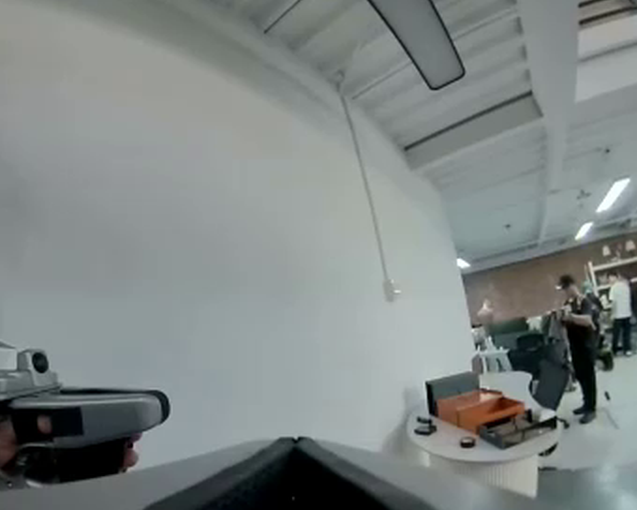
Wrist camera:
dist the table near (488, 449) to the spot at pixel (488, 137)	208.8 cm.
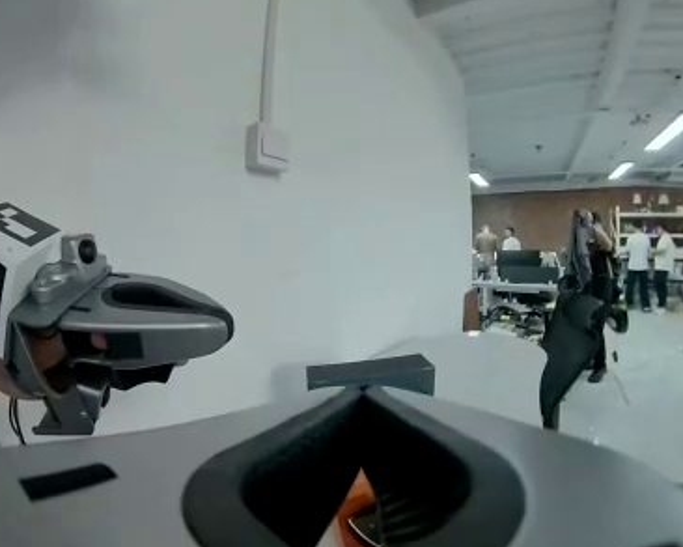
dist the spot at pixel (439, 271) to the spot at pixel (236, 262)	118.6 cm.
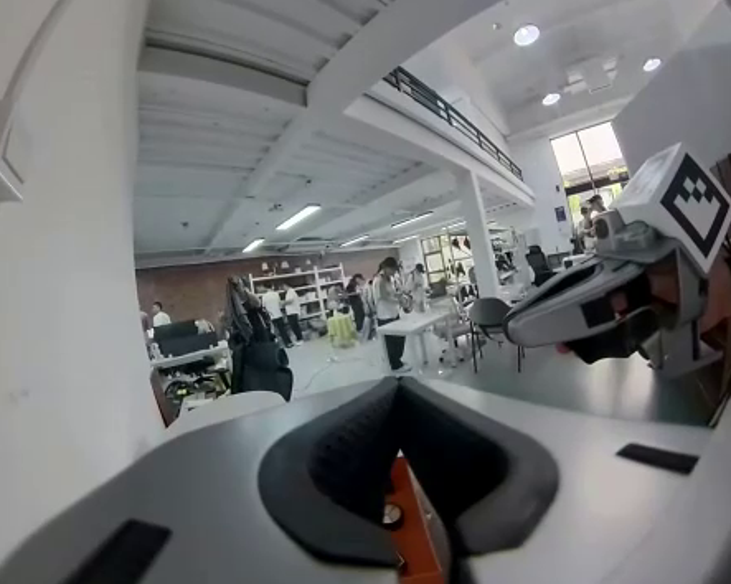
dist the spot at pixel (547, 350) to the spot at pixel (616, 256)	313.1 cm.
